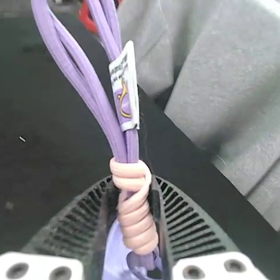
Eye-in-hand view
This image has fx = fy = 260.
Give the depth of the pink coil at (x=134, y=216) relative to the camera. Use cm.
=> 12.2 cm.
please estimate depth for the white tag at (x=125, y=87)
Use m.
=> 0.106 m.
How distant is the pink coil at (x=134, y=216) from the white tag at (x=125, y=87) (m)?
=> 0.059 m.
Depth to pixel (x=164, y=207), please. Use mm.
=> 107 mm.
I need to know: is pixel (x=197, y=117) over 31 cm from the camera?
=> Yes.
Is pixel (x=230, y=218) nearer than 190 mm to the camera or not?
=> No.
